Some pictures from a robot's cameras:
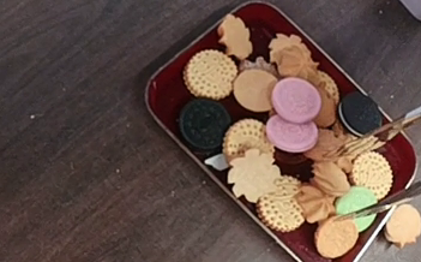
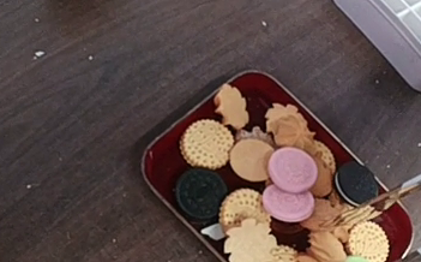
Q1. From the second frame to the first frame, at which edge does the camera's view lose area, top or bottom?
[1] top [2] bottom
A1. [1]

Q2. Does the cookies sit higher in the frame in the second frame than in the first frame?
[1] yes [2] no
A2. [2]

